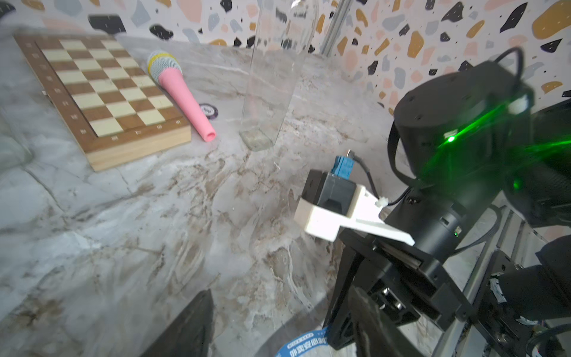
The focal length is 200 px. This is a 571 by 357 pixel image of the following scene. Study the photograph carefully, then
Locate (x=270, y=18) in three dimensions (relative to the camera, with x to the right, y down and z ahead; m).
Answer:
(-0.013, -0.173, 0.220)

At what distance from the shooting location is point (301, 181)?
0.336 m

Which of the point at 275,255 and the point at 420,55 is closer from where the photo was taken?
the point at 275,255

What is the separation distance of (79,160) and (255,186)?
21.3cm

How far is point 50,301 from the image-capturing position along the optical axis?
16.6cm

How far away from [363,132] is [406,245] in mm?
399

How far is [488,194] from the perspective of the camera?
0.153 meters

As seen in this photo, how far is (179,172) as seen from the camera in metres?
0.272

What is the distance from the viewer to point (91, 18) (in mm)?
391

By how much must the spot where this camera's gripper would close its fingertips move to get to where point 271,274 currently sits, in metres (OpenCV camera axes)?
(-0.012, 0.047, 0.140)

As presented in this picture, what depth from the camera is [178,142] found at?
289 mm

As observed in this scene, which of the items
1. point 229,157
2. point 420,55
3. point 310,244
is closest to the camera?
point 310,244

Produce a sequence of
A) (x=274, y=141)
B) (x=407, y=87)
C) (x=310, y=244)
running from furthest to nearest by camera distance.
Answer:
(x=407, y=87), (x=274, y=141), (x=310, y=244)

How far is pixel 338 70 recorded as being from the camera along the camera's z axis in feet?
2.319

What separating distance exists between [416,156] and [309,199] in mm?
91

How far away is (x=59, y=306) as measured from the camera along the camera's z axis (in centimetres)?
16.6

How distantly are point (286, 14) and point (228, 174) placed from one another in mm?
196

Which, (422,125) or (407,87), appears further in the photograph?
(407,87)

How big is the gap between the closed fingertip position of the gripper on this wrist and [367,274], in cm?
10.6

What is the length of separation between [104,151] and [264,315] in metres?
0.247

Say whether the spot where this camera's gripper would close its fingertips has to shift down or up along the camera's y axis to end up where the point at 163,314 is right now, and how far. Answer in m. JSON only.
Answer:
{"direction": "down", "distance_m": 0.061}

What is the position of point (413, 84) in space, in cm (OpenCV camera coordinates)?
(39.7, -28.6, 60.3)

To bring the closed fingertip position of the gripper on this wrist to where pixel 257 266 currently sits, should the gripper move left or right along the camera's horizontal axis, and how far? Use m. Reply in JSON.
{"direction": "left", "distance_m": 0.029}

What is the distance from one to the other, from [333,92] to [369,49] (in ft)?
0.792

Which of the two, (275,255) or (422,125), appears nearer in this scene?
(422,125)

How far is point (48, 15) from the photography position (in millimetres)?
360

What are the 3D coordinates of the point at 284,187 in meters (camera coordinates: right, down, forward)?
(0.004, 0.003, 0.318)
